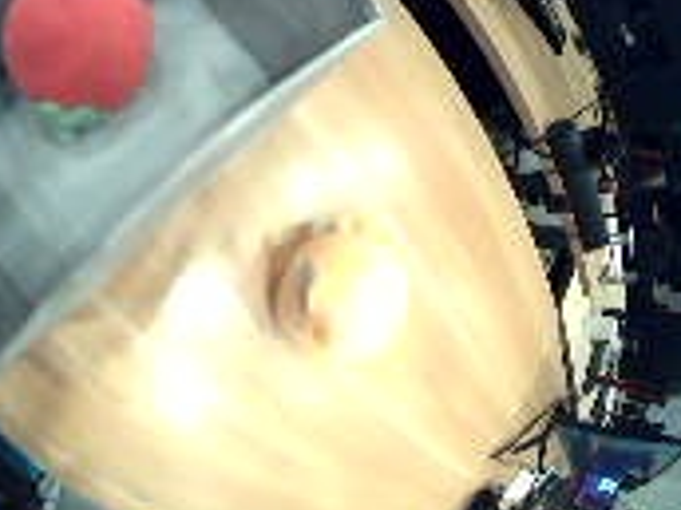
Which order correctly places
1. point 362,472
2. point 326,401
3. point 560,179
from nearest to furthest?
point 326,401
point 362,472
point 560,179

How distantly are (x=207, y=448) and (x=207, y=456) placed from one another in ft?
0.039

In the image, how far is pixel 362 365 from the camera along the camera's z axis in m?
0.362

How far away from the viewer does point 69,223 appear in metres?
0.188

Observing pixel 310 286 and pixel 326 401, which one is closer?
pixel 310 286

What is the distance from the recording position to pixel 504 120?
1.341 metres

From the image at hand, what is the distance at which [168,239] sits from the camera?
0.796 feet

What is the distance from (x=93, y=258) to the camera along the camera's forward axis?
0.095 meters

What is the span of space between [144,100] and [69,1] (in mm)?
116

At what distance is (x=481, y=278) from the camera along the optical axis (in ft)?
1.526

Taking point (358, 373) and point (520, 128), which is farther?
point (520, 128)

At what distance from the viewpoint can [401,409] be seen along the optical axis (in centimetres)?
40.5

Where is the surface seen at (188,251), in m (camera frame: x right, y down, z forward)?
(-0.139, 0.000, 0.253)

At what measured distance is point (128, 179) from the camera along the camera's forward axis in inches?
8.33

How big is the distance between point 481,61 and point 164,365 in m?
0.978

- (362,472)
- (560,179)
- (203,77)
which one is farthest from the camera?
(560,179)

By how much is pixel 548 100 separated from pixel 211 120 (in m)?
0.601

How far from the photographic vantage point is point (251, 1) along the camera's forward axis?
0.190 metres

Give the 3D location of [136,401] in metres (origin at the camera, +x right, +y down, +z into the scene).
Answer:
(-0.191, 0.151, 0.238)

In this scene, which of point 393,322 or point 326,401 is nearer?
point 393,322

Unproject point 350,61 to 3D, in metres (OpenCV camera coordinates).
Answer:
(0.017, -0.235, 0.317)

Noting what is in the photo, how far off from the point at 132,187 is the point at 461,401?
555 millimetres

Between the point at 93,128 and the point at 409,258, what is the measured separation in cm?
37.6
